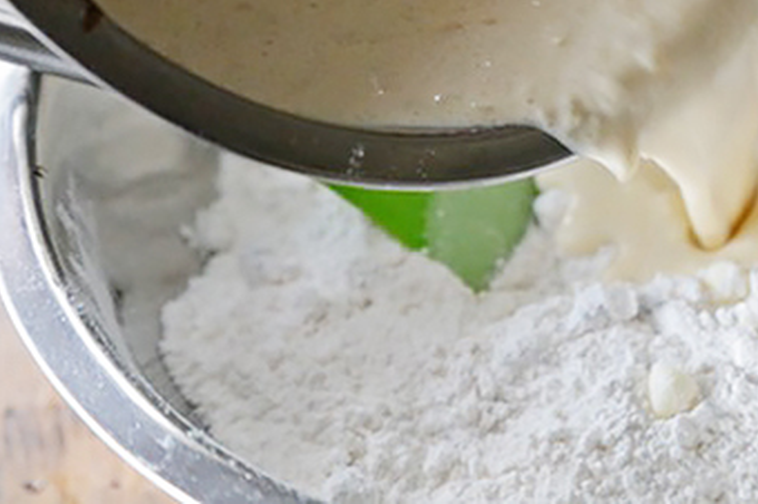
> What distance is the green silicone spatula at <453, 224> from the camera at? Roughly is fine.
approximately 52 centimetres
